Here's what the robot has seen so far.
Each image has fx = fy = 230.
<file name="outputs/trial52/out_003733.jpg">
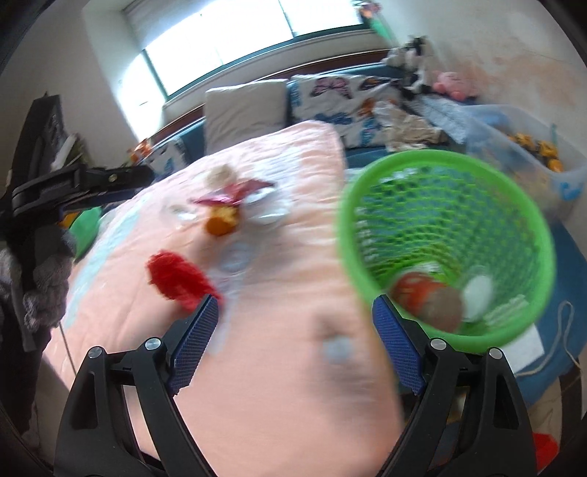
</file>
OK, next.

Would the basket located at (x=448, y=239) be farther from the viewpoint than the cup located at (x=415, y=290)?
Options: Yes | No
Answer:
Yes
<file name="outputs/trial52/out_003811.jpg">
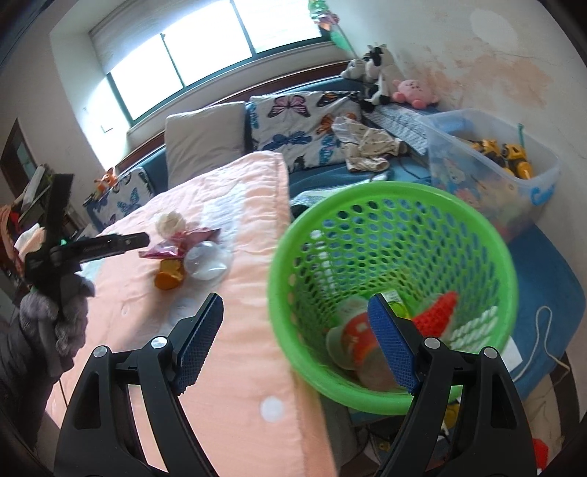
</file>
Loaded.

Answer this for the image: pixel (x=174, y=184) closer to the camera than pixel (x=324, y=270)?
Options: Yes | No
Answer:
No
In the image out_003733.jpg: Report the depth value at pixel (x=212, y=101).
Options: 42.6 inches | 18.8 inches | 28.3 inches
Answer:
42.6 inches
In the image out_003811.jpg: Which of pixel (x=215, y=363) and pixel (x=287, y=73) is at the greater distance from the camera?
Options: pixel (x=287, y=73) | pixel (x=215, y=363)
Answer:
pixel (x=287, y=73)
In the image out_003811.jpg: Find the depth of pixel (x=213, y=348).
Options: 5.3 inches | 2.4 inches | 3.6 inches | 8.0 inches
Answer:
8.0 inches
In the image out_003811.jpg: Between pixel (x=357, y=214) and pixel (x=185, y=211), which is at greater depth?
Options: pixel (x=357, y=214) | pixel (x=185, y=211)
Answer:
pixel (x=185, y=211)
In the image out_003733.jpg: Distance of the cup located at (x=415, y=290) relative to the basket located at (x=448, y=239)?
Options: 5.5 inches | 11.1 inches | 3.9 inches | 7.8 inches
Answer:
7.8 inches
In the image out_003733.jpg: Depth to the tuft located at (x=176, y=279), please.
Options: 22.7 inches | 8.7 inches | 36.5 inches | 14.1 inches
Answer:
8.7 inches
